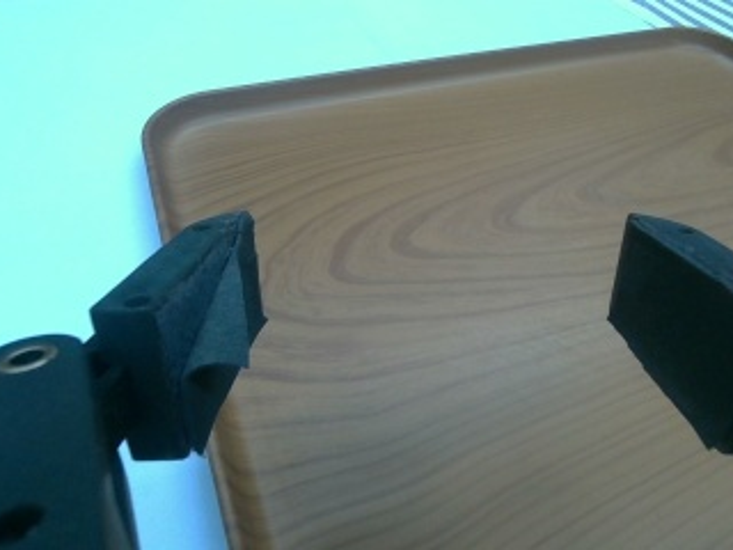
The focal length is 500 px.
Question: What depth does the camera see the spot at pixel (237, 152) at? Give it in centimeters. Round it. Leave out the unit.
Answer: 23

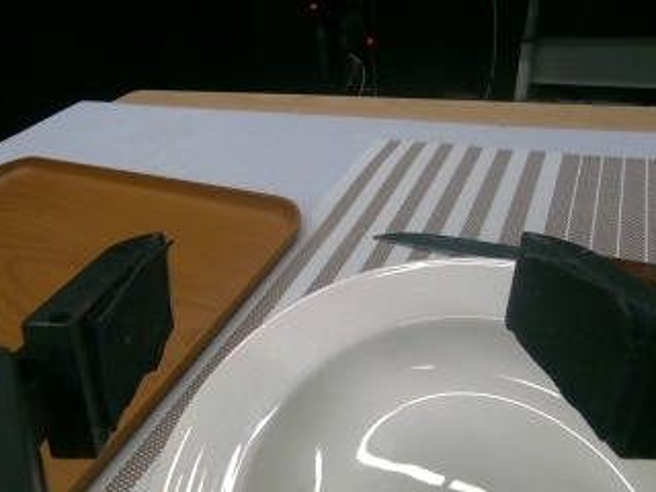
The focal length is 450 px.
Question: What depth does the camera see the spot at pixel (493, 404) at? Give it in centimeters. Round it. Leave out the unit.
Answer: 18

